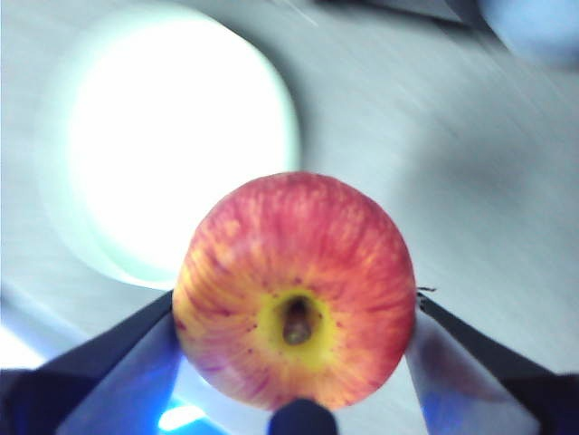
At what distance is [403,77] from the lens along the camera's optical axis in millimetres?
279

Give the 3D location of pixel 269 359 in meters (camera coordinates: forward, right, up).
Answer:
(0.113, -0.008, -0.040)

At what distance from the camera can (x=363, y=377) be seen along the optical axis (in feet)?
0.374

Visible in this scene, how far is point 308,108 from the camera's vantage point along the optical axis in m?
0.298

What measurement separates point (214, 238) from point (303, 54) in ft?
0.756

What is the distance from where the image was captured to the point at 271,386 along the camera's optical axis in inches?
4.49

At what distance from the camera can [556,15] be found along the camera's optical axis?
0.197 metres

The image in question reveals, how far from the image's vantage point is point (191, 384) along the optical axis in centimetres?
31.1

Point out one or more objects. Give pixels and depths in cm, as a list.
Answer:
- apple (294, 290): 10.8 cm
- plate (172, 149): 32.8 cm

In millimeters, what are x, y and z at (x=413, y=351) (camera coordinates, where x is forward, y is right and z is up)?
(119, 34, -39)

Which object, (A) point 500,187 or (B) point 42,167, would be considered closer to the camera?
(A) point 500,187

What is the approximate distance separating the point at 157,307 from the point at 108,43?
316mm

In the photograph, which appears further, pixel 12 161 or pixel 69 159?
pixel 12 161

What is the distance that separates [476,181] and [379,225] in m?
0.176

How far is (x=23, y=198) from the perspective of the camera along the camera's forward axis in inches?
14.70

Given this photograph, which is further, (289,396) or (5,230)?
(5,230)

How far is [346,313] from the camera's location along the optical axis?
0.359 feet
